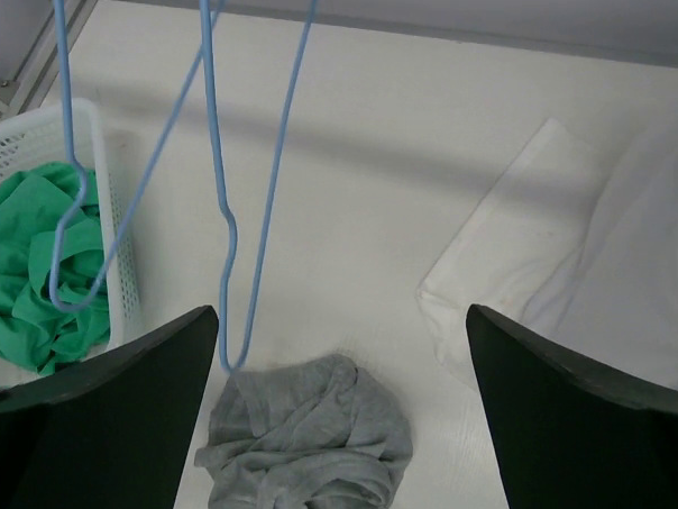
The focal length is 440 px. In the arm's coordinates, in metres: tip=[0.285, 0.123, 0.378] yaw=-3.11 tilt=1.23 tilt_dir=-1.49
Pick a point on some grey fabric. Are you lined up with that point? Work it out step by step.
Grey fabric: pixel (309, 451)
Where the gripper would land, going straight down: (393, 390)
Gap right in the picture ≈ -0.084 m
Gap up in the picture ≈ -0.060 m
Picture right, in the arm's axes = (cos(yaw), sin(yaw)) = (cos(-3.11), sin(-3.11)) = (-1.000, -0.032)
Picture up, in the arm's axes = (-sin(yaw), cos(yaw)) = (0.032, -1.000)
Move = gap right × picture right + gap up × picture up = -0.084 × (-1.000, -0.032) + (-0.060) × (0.032, -1.000) = (0.082, 0.063) m
New position = tip + move = (0.285, 0.123) + (0.082, 0.063) = (0.367, 0.186) m
Length of the move = √(0.082² + 0.063²) = 0.103 m
Lined up (within 0.02 m)? 0.103 ≥ 0.02, so no
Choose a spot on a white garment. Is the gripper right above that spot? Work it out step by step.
White garment: pixel (530, 220)
Where the gripper would land, going straight down: (393, 390)
Gap right in the picture ≈ 0.169 m
Gap up in the picture ≈ 0.190 m
Picture right, in the arm's axes = (cos(yaw), sin(yaw)) = (cos(-3.11), sin(-3.11)) = (-1.000, -0.032)
Picture up, in the arm's axes = (-sin(yaw), cos(yaw)) = (0.032, -1.000)
Move = gap right × picture right + gap up × picture up = 0.169 × (-1.000, -0.032) + 0.190 × (0.032, -1.000) = (-0.163, -0.195) m
New position = tip + move = (0.285, 0.123) + (-0.163, -0.195) = (0.122, -0.072) m
Length of the move = √((-0.163)² + (-0.195)²) = 0.254 m
Lined up (within 0.02 m)? 0.254 ≥ 0.02, so no
